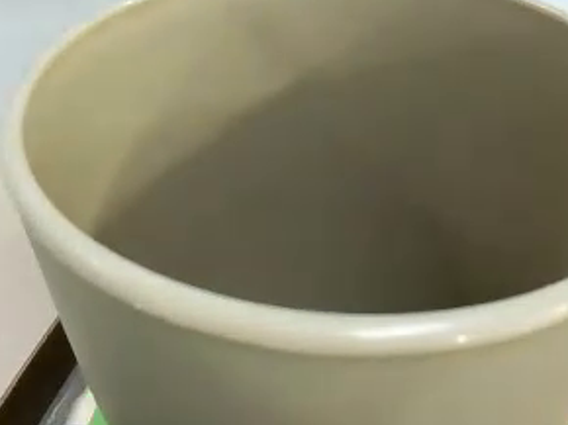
How much distance lies between the tumbler at (x=353, y=265) and point (x=87, y=10), point to point? 251.0 cm
I want to know how far the tumbler at (x=353, y=265) is from the camera. 14.7 cm
quick q: point (x=367, y=251) under 10 cm from the cam? True or false? false
Tell which is farther away: point (x=355, y=96) or point (x=44, y=206). point (x=355, y=96)
How far away does point (x=302, y=210) sit from the point where this was shot? 14.1 cm
Determine the distance from point (x=355, y=96) to point (x=44, y=206). 7.4 cm
I need to know: is point (x=527, y=153) nearer the camera than point (x=87, y=10) is? True or false? true
How much distance separates the camera from point (x=555, y=398)? 7.1 cm
